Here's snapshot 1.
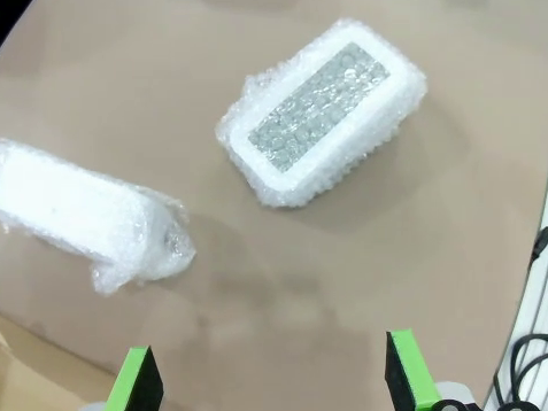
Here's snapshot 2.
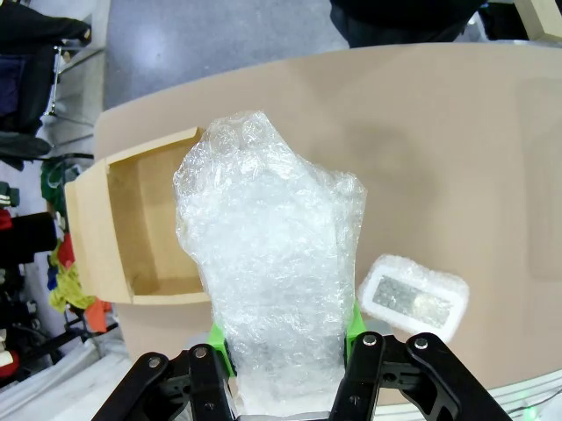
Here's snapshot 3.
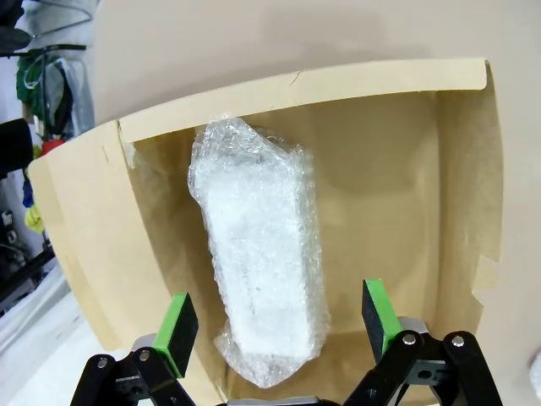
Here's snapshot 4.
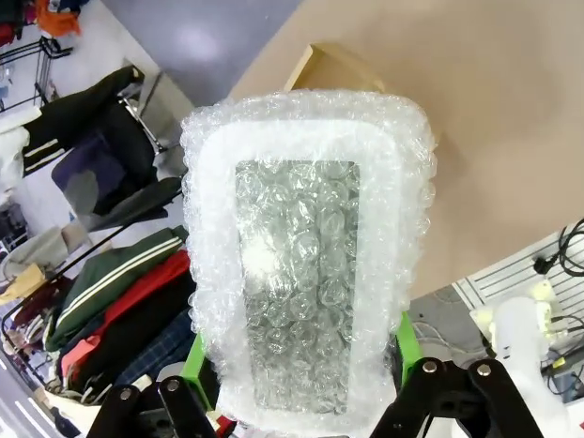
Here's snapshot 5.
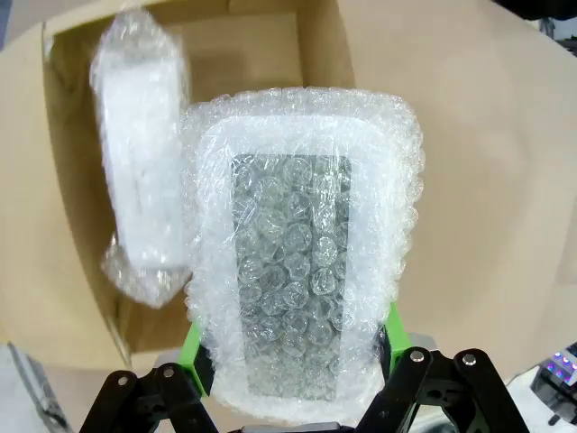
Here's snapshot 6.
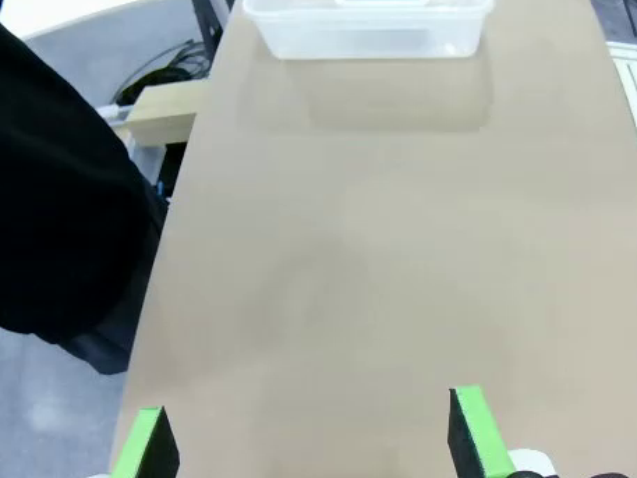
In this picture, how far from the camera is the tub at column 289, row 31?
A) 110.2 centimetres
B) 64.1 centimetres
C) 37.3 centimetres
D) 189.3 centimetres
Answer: B)
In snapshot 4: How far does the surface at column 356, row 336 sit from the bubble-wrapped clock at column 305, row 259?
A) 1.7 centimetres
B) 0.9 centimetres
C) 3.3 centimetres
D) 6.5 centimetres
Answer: C)
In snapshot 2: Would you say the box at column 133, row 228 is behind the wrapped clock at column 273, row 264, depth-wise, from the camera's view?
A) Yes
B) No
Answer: A)
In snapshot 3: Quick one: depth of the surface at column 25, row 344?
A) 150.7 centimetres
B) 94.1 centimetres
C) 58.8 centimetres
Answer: B)
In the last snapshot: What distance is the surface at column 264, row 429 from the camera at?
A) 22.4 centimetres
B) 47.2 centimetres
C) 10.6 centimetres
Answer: B)
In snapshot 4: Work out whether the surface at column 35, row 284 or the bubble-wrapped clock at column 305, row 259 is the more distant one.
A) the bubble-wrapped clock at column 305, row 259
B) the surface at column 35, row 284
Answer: B)
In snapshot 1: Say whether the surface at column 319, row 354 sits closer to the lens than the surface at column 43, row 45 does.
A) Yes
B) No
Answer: A)
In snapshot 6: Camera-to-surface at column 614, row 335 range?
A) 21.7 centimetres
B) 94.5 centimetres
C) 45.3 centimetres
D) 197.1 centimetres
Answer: C)
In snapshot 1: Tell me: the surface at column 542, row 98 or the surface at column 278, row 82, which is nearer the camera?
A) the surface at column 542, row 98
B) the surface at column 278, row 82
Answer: B)
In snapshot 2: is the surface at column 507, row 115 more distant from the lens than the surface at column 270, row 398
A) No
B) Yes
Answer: B)
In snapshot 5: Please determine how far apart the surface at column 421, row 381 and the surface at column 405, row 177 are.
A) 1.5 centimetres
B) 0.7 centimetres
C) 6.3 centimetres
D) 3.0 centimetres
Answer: C)
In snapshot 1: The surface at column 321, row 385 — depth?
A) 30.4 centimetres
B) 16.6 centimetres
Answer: A)
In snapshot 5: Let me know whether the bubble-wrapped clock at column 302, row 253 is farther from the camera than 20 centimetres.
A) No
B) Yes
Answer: A)
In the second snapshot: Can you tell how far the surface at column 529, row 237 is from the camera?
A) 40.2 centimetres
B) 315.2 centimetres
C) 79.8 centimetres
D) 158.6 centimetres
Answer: A)
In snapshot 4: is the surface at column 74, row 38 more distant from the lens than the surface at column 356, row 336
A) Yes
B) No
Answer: A)
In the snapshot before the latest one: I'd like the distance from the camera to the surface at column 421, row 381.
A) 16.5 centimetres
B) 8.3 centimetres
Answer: B)
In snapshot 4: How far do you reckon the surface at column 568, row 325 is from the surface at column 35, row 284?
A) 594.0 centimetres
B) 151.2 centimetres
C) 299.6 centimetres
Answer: C)
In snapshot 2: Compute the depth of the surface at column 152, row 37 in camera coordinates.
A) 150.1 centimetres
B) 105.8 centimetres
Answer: A)
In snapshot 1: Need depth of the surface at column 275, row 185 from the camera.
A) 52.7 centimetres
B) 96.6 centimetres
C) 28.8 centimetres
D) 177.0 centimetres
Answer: C)
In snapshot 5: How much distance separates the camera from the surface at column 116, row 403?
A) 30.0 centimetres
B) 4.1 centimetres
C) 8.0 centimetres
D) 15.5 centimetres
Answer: C)
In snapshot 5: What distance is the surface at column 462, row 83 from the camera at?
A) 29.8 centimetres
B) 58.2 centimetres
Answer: A)
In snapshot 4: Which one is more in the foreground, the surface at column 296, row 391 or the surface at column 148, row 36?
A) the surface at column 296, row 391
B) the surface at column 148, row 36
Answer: A)
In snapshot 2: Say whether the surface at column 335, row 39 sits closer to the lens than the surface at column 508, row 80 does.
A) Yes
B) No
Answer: B)
